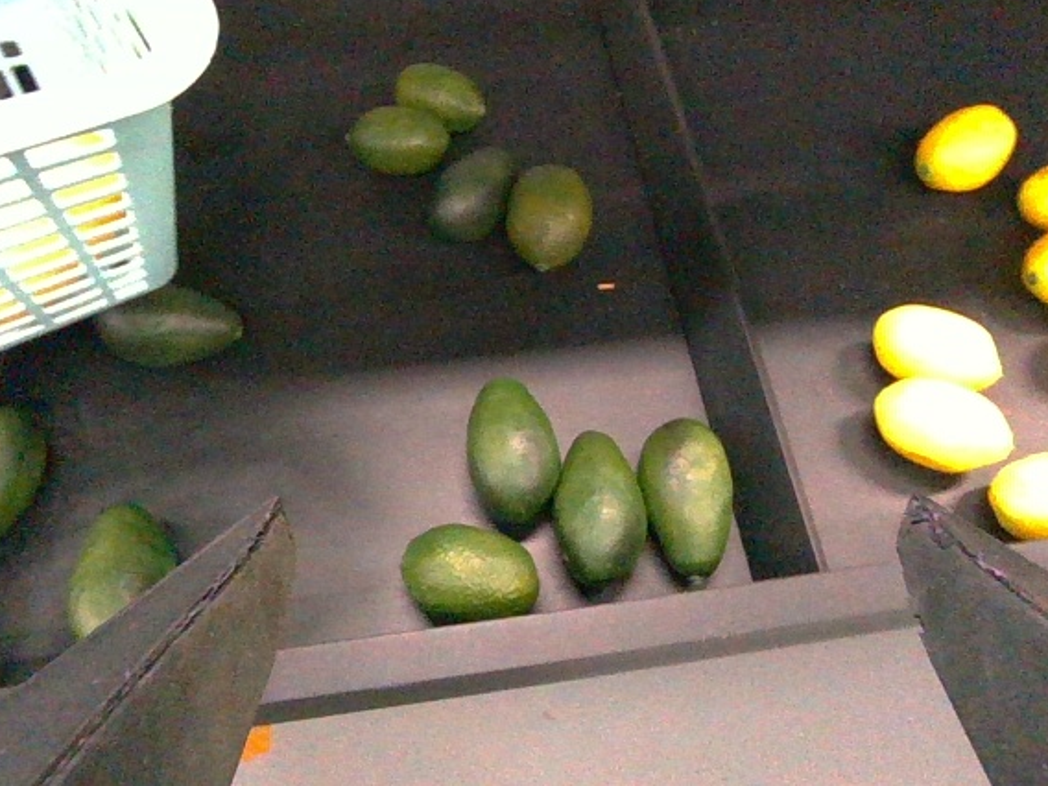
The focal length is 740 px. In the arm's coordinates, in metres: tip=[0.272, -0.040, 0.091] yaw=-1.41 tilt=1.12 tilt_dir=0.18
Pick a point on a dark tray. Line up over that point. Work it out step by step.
Dark tray: pixel (333, 412)
Going straight down, the gripper lands at: (545, 759)
Gap right in the image: about -0.136 m
Gap up in the image: about 0.194 m
Image right, in the arm's axes = (cos(yaw), sin(yaw)) = (cos(-1.41), sin(-1.41)) = (0.160, -0.987)
Image up, in the arm's axes = (-sin(yaw), cos(yaw)) = (0.987, 0.160)
Move = gap right * image right + gap up * image up = -0.136 * (0.160, -0.987) + 0.194 * (0.987, 0.160) = (0.170, 0.165) m
New position = tip + move = (0.272, -0.040) + (0.170, 0.165) = (0.442, 0.125) m
Distance to move = sqrt(0.170^2 + 0.165^2) = 0.237 m
Already lined up (within 0.02 m)? 0.237 >= 0.02, so no
